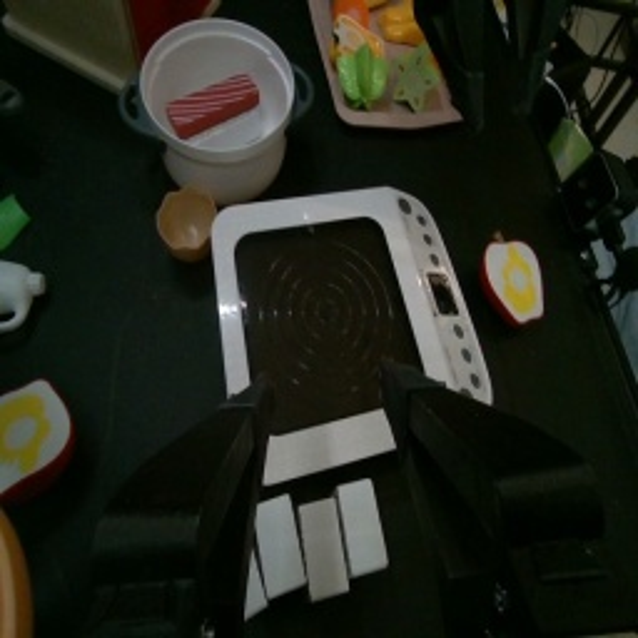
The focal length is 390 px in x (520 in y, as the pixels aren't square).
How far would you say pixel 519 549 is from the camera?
0.07m

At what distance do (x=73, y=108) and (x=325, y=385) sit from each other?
1.025 feet

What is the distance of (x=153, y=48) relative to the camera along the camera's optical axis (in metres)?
0.34

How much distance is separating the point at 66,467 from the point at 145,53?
0.28 metres

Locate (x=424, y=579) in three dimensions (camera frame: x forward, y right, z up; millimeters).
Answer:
(266, 72, -132)

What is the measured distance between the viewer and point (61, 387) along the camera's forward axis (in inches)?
10.69

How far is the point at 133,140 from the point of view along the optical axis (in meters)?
0.36

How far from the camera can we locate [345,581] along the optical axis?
0.23 metres

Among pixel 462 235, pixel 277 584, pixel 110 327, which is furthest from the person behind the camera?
pixel 462 235

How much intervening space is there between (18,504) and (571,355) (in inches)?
17.05

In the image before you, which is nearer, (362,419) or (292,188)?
(362,419)

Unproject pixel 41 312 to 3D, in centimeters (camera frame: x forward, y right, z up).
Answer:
(29.0, -20.9, 0.5)

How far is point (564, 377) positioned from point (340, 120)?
0.943ft

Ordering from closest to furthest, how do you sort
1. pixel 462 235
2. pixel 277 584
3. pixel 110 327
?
pixel 277 584, pixel 110 327, pixel 462 235

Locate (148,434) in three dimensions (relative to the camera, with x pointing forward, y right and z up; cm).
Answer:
(26.9, -11.9, -5.9)

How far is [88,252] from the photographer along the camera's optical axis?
0.31 meters

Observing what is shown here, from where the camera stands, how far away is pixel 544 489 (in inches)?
2.84

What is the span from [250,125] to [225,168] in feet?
0.24

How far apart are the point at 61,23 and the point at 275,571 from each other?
0.41 metres

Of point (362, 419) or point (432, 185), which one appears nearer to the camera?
point (362, 419)

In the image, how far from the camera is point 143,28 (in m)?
0.35

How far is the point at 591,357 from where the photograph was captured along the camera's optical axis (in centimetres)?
35.4
